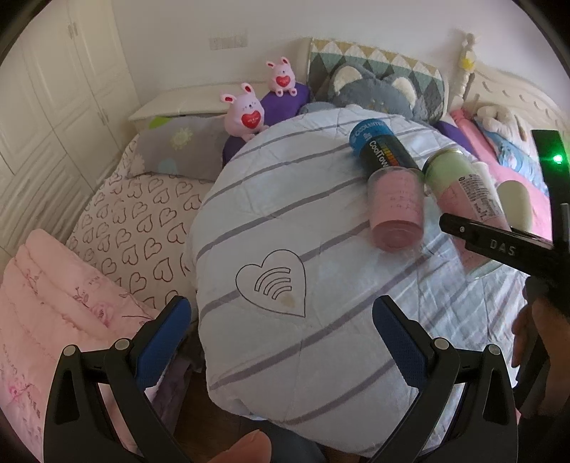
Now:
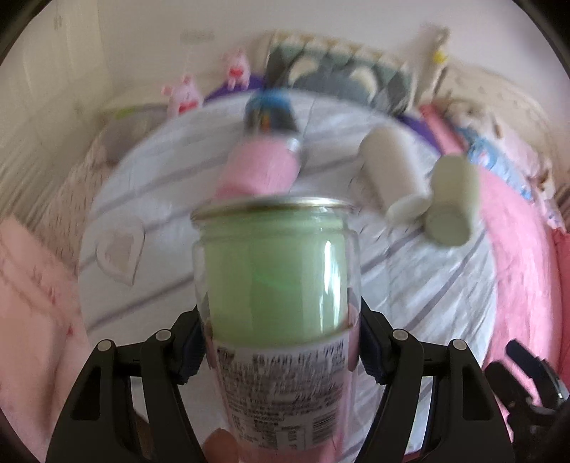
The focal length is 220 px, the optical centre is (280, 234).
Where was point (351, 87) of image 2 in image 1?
[394, 96]
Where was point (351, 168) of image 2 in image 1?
hidden
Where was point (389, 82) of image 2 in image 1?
[426, 90]
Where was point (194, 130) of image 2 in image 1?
[300, 148]
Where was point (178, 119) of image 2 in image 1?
[272, 132]
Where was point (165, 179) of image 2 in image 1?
[299, 201]
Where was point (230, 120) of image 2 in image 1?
[332, 139]
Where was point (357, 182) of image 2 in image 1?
hidden
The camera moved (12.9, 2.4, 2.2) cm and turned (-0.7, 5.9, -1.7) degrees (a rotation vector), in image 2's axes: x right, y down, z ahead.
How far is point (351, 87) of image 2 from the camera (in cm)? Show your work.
In image 1: (394, 96)
Lens distortion: too large to triangulate
Depth by eye: about 68.3 cm
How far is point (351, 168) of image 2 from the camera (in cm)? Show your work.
In image 1: hidden, so can't triangulate
Depth by eye: about 25.7 cm
